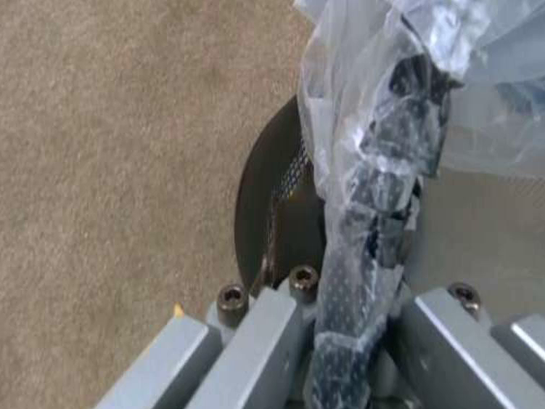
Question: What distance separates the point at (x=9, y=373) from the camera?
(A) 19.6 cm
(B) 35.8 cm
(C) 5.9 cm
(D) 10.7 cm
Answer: (B) 35.8 cm

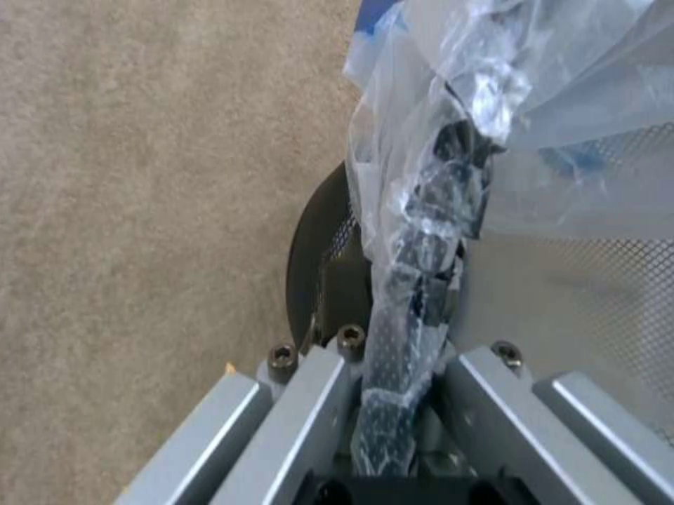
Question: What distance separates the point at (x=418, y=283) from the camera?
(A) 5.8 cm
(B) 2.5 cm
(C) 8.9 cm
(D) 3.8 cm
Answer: (C) 8.9 cm

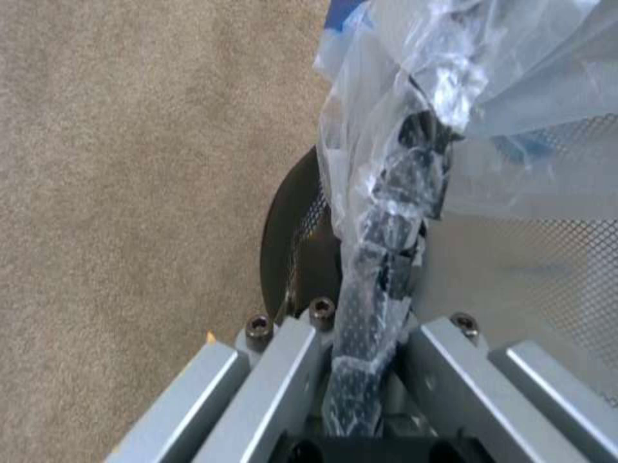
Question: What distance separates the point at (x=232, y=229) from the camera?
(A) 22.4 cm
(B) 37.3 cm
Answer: (B) 37.3 cm

